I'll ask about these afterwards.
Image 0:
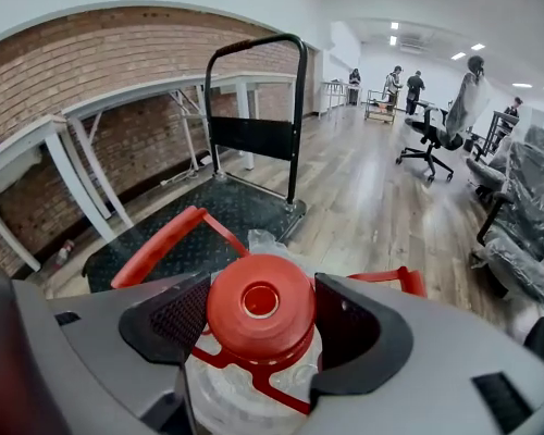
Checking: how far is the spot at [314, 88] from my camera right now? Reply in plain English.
The spot at [314, 88] sits about 280.9 cm away.

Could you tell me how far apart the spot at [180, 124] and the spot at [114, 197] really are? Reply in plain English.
It's about 87.9 cm.

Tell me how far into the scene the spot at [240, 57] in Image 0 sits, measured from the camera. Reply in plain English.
The depth is 126.3 cm.

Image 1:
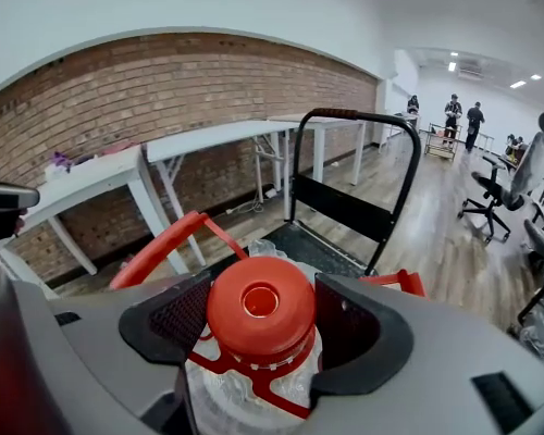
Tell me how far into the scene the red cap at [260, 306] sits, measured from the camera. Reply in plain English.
Somewhere near 8.8 cm.

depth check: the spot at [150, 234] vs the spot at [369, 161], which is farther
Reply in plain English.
I think the spot at [369, 161].

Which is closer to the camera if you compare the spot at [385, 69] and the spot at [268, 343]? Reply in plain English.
The spot at [268, 343] sits closer.

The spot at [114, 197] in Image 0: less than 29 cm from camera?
No.

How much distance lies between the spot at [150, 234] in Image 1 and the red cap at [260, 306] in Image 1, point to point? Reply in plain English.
Straight line: 141.2 cm.

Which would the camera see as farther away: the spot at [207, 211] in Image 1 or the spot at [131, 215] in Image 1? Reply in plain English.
I think the spot at [207, 211] in Image 1.

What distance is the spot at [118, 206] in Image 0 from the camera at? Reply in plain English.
Approximately 66.7 cm.

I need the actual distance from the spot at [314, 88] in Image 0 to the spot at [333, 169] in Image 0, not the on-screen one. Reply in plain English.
Estimated: 274.6 cm.

